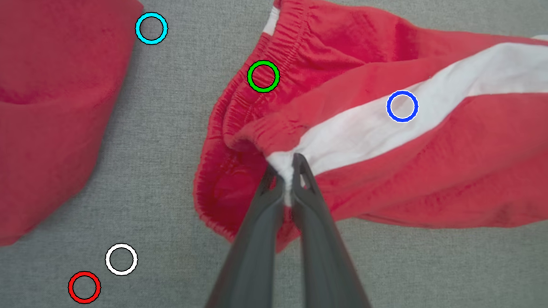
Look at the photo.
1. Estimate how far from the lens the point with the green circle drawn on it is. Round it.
14 cm
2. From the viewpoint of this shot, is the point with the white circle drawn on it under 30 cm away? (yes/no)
yes
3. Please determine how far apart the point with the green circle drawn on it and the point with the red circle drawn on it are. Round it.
17 cm
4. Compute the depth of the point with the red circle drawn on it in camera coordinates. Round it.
14 cm
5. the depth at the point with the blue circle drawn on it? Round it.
12 cm
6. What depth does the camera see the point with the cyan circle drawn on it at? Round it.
16 cm
